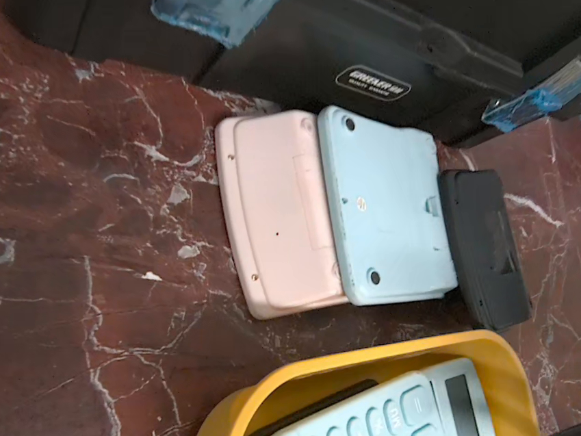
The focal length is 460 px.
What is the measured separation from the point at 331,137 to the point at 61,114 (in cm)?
14.9

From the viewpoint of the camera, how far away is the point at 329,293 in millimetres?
272

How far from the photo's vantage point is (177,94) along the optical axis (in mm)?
292

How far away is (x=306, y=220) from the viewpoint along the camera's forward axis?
0.280 meters

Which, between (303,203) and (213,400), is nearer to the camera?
(213,400)

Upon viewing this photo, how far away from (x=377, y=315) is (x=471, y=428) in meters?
0.101

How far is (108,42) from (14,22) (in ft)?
0.145

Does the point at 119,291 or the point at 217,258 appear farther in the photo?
the point at 217,258

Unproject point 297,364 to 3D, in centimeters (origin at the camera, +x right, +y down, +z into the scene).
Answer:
(0.3, 6.4, 20.5)

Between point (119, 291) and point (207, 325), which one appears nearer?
point (119, 291)

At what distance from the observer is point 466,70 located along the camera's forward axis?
0.988 feet

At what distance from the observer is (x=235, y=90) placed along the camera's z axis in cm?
30.9

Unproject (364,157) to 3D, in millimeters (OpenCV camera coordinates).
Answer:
(48, -35, 303)

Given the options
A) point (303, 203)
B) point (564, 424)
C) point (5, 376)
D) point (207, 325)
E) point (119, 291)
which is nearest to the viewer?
point (5, 376)

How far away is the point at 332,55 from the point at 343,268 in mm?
114

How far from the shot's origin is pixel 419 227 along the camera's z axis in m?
0.319

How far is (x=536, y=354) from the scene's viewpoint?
0.451m

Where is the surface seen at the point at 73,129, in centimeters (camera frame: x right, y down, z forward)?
(-11.2, -4.1, 24.9)

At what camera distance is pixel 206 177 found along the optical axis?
286mm

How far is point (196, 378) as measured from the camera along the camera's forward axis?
243 mm

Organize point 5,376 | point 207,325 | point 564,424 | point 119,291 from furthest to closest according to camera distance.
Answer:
1. point 564,424
2. point 207,325
3. point 119,291
4. point 5,376

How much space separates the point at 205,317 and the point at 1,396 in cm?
10.2

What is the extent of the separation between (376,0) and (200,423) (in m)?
0.221
